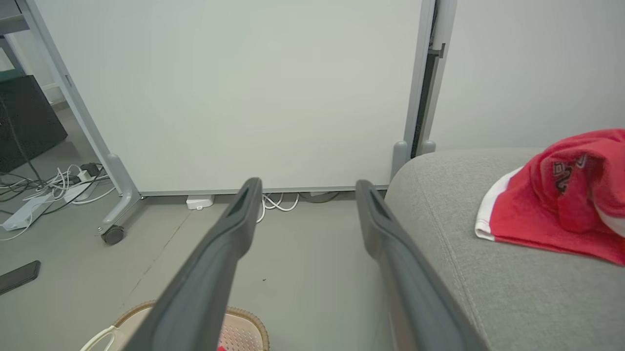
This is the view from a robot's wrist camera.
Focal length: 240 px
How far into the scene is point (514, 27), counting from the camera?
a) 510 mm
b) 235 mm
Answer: a
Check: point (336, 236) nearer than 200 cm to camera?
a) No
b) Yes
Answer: b
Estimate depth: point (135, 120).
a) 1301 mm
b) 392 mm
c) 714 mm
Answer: c
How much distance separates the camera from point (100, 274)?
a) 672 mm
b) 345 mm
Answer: a
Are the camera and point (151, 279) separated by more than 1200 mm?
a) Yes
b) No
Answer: b
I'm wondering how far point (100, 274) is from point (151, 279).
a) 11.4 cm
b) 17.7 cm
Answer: b
